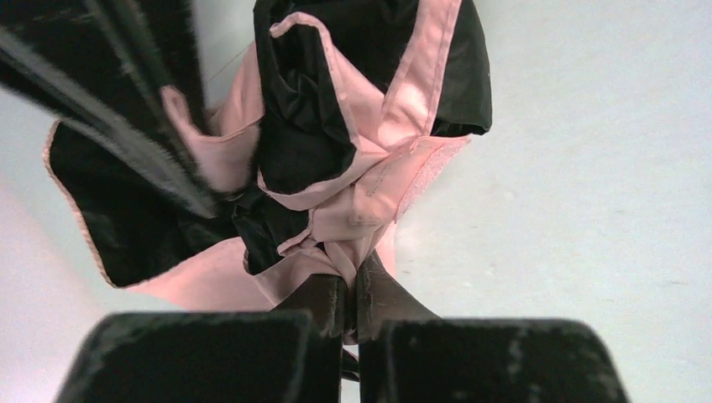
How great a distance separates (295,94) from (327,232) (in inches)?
1.66

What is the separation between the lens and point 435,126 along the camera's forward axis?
11.1 cm

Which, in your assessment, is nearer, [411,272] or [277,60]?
[277,60]

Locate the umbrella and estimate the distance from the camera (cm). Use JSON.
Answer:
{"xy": [361, 210], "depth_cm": 10.8}

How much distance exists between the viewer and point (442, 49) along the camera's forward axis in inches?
4.06

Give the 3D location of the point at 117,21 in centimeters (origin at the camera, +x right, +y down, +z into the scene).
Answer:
(-5.4, -4.0, 8.0)

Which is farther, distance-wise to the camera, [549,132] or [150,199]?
[150,199]

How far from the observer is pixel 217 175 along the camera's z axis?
4.32 inches

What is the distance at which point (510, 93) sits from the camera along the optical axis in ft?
0.421

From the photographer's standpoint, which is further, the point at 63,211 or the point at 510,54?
the point at 63,211

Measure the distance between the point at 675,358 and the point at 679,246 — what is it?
0.177 feet

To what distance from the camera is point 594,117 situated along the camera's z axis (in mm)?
119

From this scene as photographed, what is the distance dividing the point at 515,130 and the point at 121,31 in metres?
0.124

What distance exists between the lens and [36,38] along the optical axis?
72mm

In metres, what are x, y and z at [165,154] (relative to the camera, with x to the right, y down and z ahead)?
(-0.054, -0.013, 0.100)

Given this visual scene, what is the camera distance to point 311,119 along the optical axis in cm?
10.5

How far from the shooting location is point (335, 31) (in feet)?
0.342

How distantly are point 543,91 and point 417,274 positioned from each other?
10.7 centimetres
